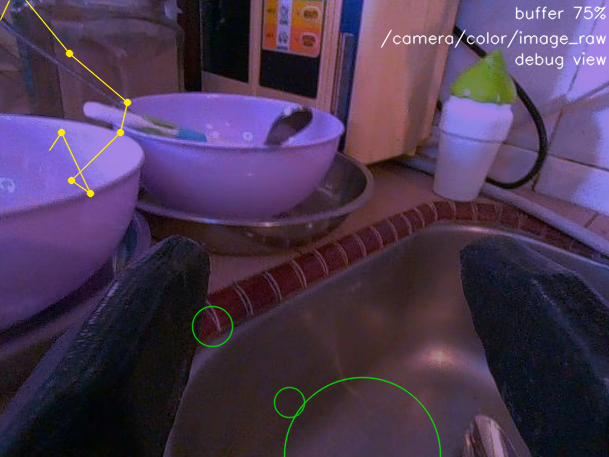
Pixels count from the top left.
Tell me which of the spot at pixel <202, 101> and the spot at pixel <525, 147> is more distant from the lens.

spot at pixel <525, 147>

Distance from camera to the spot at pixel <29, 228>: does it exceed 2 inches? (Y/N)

Y

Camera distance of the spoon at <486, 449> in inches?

12.1

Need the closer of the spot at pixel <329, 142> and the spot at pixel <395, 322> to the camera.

spot at pixel <329, 142>

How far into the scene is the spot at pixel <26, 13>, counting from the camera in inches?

13.5

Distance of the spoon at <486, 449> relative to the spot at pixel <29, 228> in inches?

12.9

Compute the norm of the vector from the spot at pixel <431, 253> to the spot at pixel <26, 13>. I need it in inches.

15.2

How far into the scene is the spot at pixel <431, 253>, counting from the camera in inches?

13.0

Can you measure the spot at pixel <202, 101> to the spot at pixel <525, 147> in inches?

11.5

